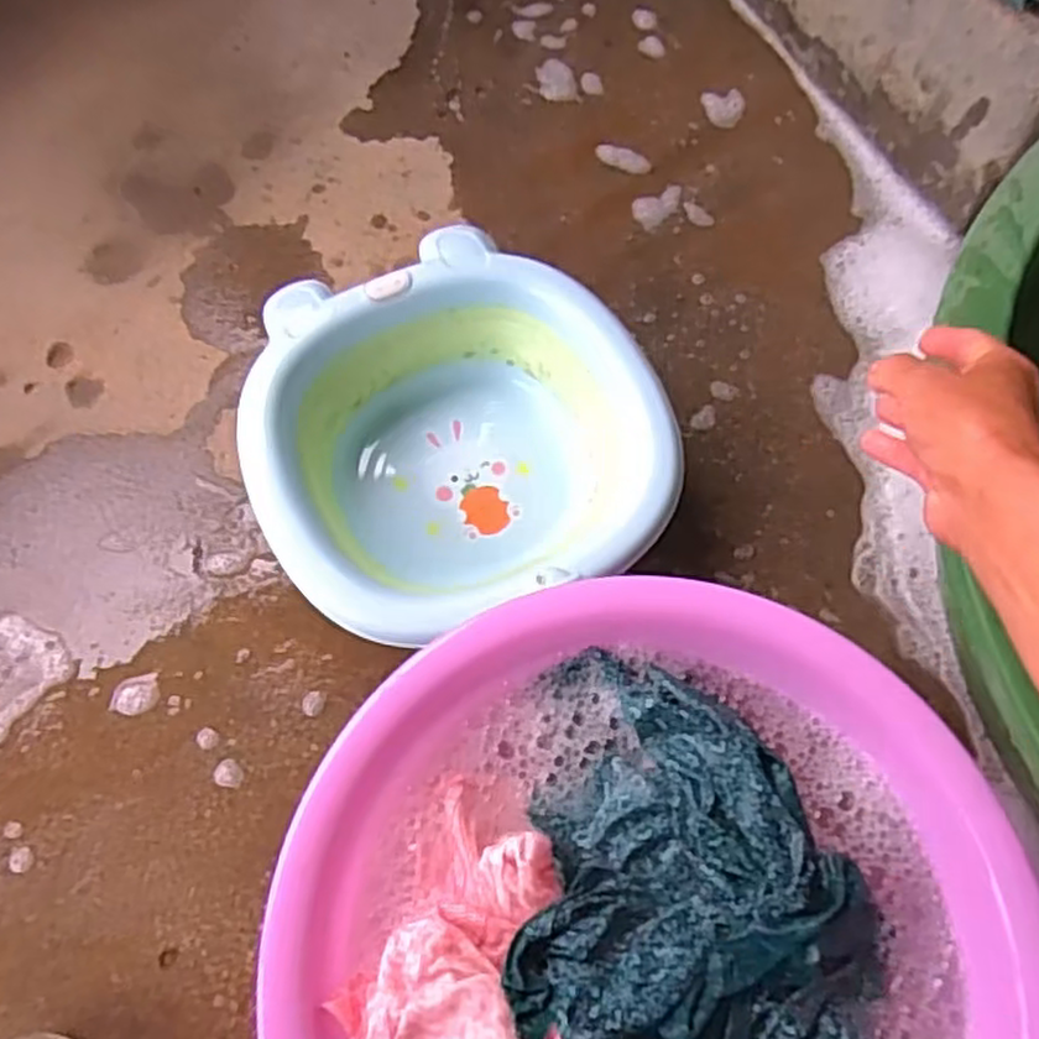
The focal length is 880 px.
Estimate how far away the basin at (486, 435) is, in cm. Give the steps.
Endpoints: (251, 508), (648, 360)
Physical size ≈ 30.0 cm
Size in the image = √((648 − 251)² + (508 − 360)²) = 424 px
Distance = focal length × physical size / size in the image = 880 × 30.0 / 424 = 62.3 cm
